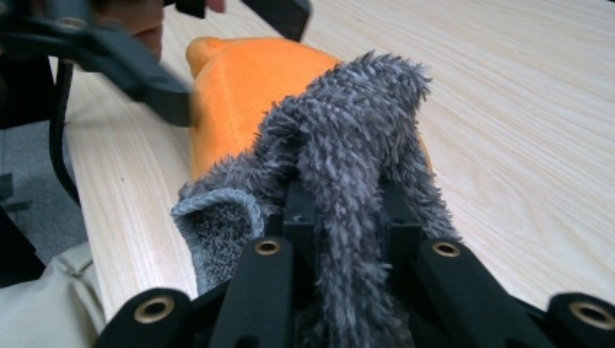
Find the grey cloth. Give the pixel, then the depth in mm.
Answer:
[348,138], 78 mm

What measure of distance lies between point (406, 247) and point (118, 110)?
31.7 centimetres

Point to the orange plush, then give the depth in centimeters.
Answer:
(240, 94), 11.1 centimeters

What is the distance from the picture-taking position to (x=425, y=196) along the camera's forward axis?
0.096 meters

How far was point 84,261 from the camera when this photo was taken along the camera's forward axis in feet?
0.969

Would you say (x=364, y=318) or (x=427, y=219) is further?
(x=427, y=219)

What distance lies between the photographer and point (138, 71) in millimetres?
105

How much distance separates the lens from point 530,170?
224 mm

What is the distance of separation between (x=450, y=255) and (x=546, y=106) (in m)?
0.276

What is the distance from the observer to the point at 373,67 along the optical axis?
86 mm

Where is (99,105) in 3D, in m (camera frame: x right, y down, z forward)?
(-0.205, -0.068, 0.309)

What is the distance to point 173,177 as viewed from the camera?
0.240 meters

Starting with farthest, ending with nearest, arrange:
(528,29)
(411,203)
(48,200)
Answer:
(48,200), (528,29), (411,203)

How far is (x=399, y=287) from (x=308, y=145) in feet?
0.134

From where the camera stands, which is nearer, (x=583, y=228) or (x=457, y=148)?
(x=583, y=228)

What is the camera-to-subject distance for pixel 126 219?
21.8 cm

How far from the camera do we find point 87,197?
9.15 inches

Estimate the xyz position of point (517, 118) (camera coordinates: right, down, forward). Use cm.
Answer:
(17.4, -4.6, 26.0)

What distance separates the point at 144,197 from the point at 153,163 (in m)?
0.035
